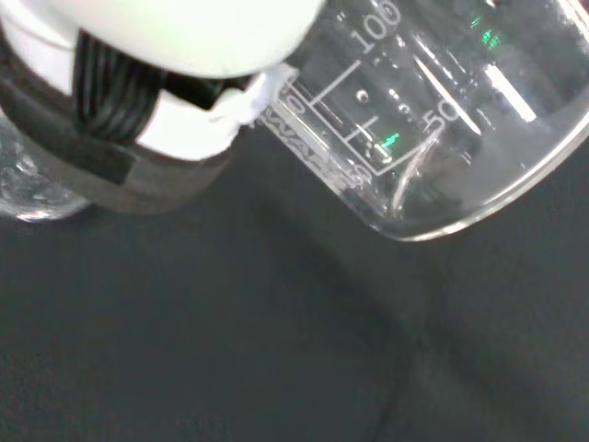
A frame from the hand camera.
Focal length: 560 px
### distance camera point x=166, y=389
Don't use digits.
twenty-four centimetres

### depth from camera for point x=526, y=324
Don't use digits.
thirty-eight centimetres

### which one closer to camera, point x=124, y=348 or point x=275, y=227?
point x=124, y=348

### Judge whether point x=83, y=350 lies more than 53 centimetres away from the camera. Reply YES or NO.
NO

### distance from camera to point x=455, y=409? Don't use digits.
thirty-three centimetres

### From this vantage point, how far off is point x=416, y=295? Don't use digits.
thirty-three centimetres

